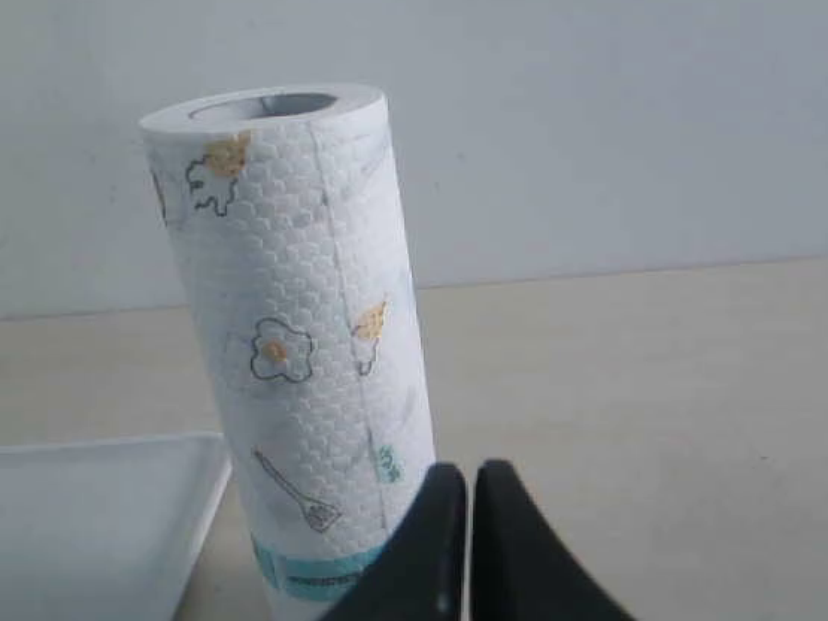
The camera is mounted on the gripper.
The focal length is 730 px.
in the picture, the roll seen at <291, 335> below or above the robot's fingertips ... Above
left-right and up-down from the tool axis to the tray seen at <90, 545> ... 21.3 cm left; 19.4 cm down
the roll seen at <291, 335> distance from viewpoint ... 24.3 cm
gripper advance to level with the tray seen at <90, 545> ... 24.7 cm
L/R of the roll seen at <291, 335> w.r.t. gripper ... Left
